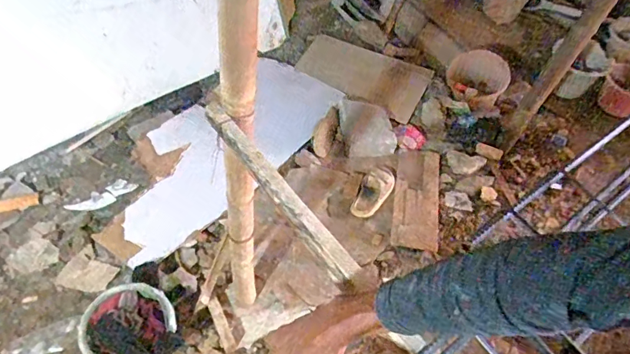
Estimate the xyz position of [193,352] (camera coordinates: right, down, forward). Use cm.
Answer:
(-36.3, 52.3, 136.3)

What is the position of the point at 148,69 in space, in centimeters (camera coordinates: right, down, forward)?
(-71.4, -46.3, 196.6)

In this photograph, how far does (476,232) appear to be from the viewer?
1.625 m

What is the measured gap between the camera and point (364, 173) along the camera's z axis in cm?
177.4

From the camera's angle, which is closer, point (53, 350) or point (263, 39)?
point (53, 350)

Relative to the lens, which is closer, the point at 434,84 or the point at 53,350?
the point at 53,350

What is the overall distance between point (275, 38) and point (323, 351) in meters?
2.014

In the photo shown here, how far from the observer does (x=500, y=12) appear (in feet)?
7.600

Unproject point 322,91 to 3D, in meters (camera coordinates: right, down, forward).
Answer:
(0.037, -0.400, 2.147)

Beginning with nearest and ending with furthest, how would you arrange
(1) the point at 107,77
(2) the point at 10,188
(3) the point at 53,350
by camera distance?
(3) the point at 53,350
(2) the point at 10,188
(1) the point at 107,77

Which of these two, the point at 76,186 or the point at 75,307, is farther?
the point at 76,186

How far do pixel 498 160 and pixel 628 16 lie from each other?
0.842 m

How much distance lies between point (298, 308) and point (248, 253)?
0.329m

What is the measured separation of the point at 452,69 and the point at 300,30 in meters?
0.752

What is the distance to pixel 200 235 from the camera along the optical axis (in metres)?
1.620

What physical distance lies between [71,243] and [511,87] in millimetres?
1872

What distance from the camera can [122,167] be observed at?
5.904 feet

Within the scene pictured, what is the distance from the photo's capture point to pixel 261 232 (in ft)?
5.017

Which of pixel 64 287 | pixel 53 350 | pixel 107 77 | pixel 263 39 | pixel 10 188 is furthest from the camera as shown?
pixel 263 39

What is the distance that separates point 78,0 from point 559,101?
197.8 centimetres

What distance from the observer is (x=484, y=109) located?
1.946 metres

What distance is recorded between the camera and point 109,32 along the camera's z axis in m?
1.870

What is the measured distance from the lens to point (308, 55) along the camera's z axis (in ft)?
7.512
